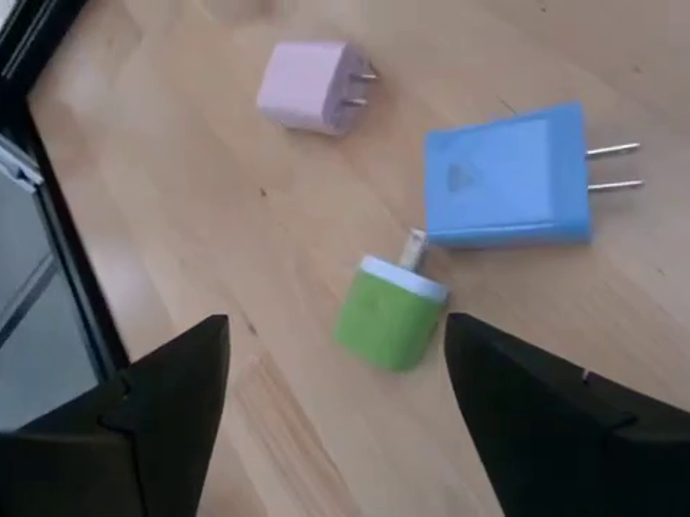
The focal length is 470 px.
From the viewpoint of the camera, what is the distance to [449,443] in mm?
195

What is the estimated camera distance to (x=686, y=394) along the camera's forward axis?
0.539 feet

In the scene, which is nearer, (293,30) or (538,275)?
(538,275)

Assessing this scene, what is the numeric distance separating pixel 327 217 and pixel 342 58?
7.6 cm

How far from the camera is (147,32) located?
34.1 centimetres

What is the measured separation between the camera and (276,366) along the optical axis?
23.9 centimetres

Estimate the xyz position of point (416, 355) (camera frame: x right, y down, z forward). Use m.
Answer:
(0.028, 0.039, 0.192)

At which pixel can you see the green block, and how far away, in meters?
(391, 310), 0.181 meters

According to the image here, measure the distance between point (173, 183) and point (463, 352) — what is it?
253 mm

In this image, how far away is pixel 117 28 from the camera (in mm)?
361

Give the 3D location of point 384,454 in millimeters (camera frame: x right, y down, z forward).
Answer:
(17, 85, 206)

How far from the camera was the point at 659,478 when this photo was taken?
5.5 cm

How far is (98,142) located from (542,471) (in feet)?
1.229

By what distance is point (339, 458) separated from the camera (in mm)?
215

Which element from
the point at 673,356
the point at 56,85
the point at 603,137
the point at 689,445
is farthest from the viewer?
the point at 56,85

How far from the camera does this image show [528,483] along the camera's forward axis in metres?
0.078

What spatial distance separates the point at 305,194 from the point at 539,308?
12.5 centimetres

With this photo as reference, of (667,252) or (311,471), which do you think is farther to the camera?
(311,471)
